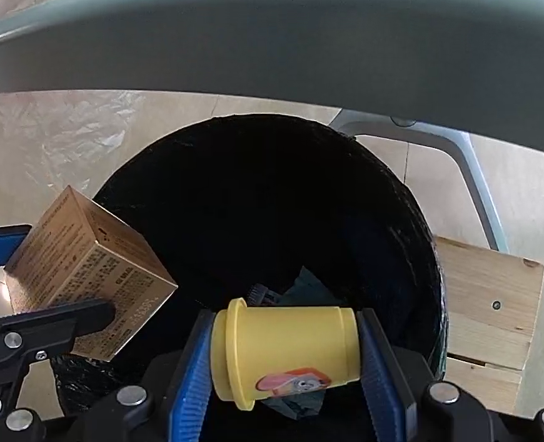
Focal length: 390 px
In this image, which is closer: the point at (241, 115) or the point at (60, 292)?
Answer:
point at (60, 292)
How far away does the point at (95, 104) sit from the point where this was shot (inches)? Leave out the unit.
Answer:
17.8
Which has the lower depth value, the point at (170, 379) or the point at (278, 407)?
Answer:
point at (170, 379)
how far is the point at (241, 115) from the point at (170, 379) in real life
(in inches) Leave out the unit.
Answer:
6.7
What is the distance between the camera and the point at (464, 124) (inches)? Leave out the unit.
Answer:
3.1
